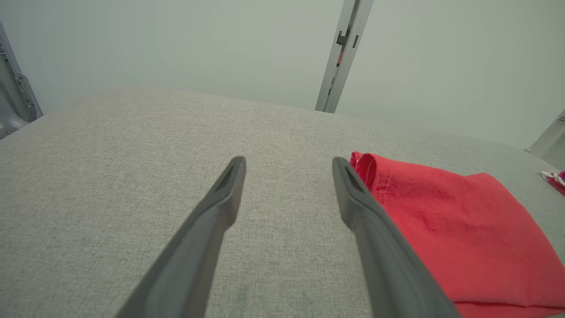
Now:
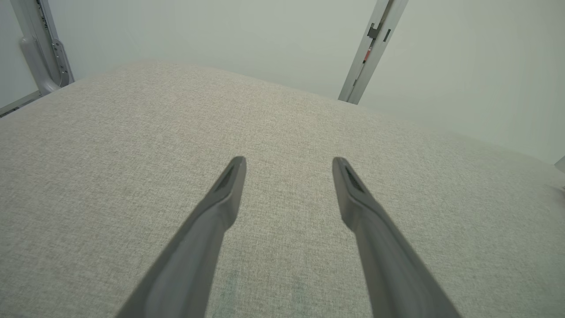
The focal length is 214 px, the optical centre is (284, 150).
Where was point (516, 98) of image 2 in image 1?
[485, 89]
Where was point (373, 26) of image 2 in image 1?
[341, 34]
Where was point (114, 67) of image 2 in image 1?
[75, 101]
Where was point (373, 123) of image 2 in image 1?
[347, 131]
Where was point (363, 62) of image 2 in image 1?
[336, 70]
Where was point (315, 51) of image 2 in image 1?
[287, 63]
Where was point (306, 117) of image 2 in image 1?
[279, 133]
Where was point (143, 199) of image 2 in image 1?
[101, 249]
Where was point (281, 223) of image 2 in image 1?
[254, 256]
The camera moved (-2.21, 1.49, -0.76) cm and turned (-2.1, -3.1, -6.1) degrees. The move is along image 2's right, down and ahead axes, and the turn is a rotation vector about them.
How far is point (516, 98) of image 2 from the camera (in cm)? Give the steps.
In image 1: (485, 89)
Lens distortion: too large to triangulate
Estimated depth ~ 70.1 cm
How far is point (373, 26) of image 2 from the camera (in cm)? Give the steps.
In image 1: (341, 34)
Lens distortion: small
Corrected for the turn = (341, 34) rotated by (2.1, 3.1, 6.1) degrees = (368, 29)
Disparity in x = 368 - 373 = -5 px, too small to triangulate
Estimated depth ~ 61.9 cm
